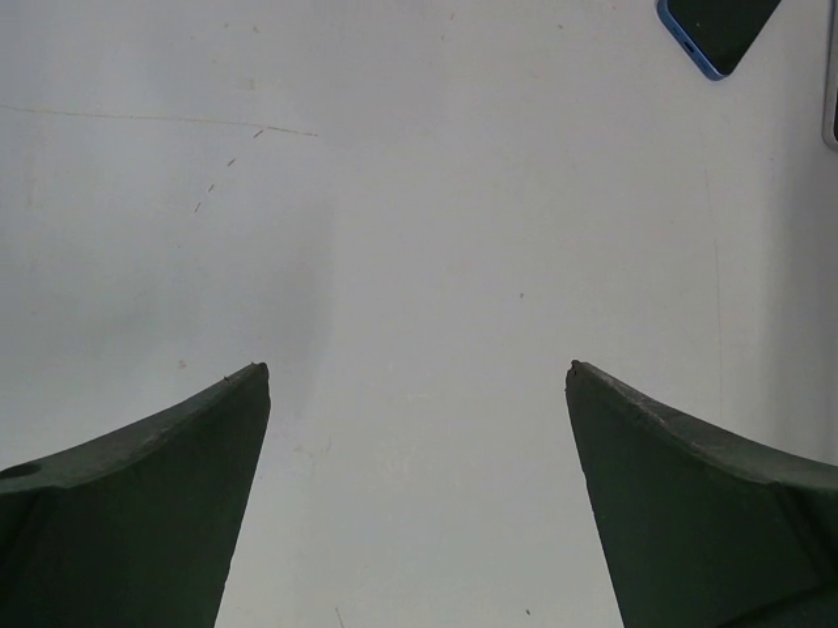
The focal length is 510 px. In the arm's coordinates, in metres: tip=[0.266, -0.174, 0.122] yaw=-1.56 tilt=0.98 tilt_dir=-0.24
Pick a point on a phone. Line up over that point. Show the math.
Phone: pixel (716, 32)
Spot straight below the gripper: (338, 364)
Error right in the image: about 0.253 m
Error up in the image: about 0.220 m
Image right, in the arm's axes = (cos(yaw), sin(yaw)) = (cos(-1.56), sin(-1.56)) = (0.011, -1.000)
Image up, in the arm's axes = (-sin(yaw), cos(yaw)) = (1.000, 0.011)
Move = error right * image right + error up * image up = 0.253 * (0.011, -1.000) + 0.220 * (1.000, 0.011) = (0.223, -0.251) m
Goal = tip + move = (0.266, -0.174) + (0.223, -0.251) = (0.489, -0.425) m
Distance to move = sqrt(0.223^2 + (-0.251)^2) = 0.336 m
Already lined up (within 0.02 m)? 0.336 >= 0.02, so no
